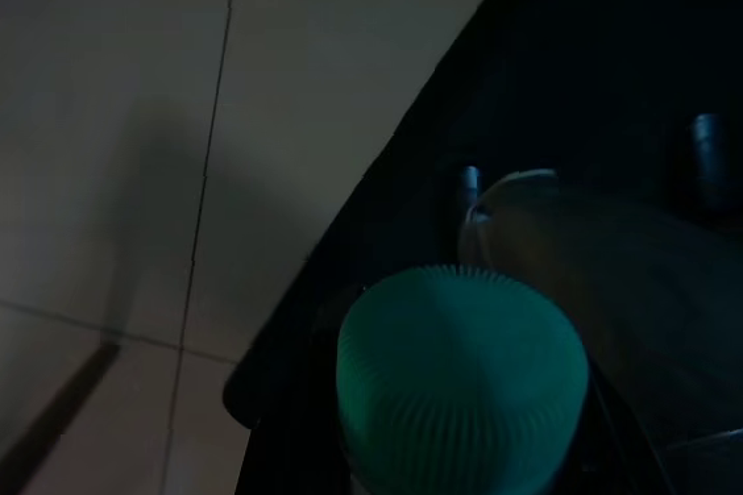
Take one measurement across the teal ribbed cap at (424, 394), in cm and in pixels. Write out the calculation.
Actual size ≈ 3.1 cm
Endpoints: (337, 394), (584, 394)
Size in pixels = 584 - 337 = 247 px
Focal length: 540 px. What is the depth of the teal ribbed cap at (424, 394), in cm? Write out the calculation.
Depth = focal length · actual size / size in pixels = 540 · 3.1 / 247 = 6.8 cm
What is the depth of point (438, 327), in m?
0.069
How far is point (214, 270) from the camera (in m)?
0.685
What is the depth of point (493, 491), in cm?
6.1
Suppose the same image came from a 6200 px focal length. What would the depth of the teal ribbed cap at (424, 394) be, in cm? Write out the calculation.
Depth = focal length · actual size / size in pixels = 6200 · 3.1 / 247 = 77.8 cm
